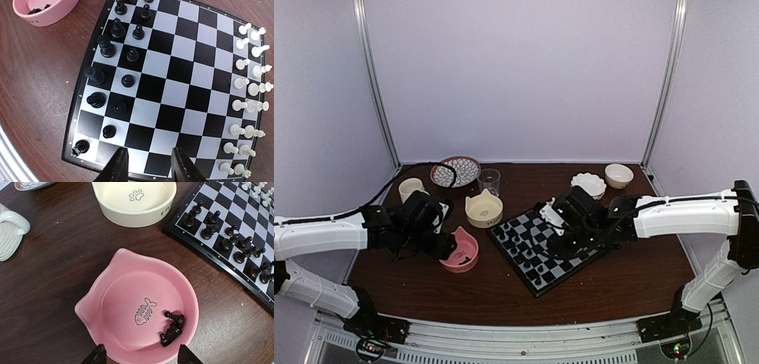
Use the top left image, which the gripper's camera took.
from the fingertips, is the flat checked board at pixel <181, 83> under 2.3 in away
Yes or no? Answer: no
